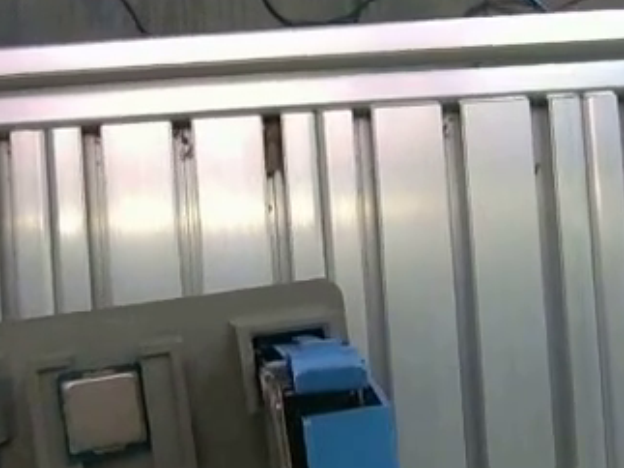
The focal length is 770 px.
point (14,397) further from lens than point (317,385)
=> Yep.
Under 200 millimeters from the camera, point (493,289)?
=> Nope.
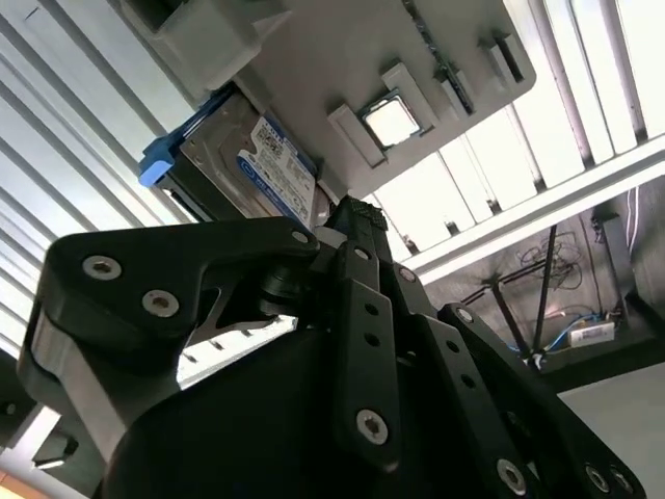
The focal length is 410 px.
point (144,303) further from lens than point (329,24)
=> Nope.
Under 700 millimeters from the camera, point (88,98)?
=> Yep.
